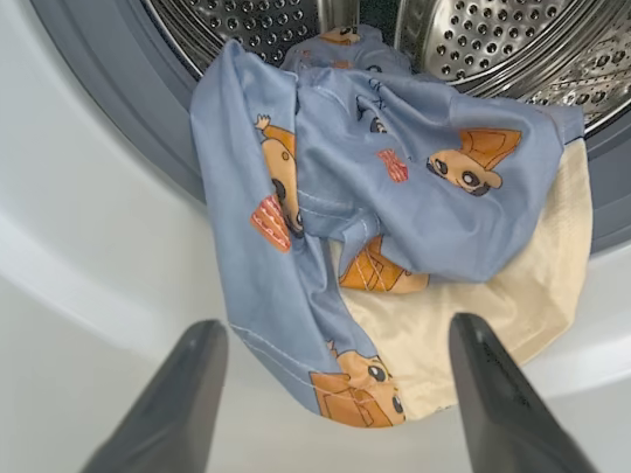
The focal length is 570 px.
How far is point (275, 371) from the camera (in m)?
0.210
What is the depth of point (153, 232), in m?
0.254
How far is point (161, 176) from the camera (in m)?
0.236
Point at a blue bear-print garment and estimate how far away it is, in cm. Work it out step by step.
Pixel: (358, 157)
Edge pixels: (194, 137), (486, 280)
Apparent size = √((486 - 194)² + (280 - 137)²) = 325 px
Physical size ≈ 12.8 cm
Depth = focal length × physical size / apparent size = 570 × 12.8 / 325 = 22.4 cm
